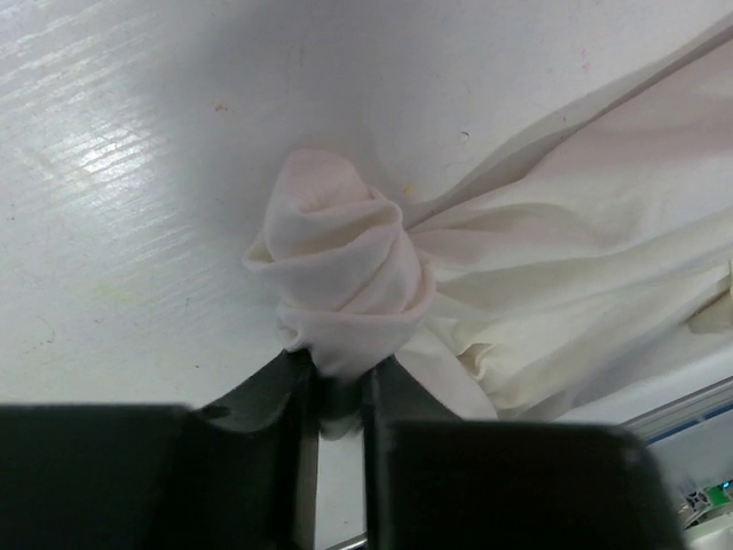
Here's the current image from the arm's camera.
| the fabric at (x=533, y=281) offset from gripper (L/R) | 2.5 inches right |
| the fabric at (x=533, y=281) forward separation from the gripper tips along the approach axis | 0.6 inches |
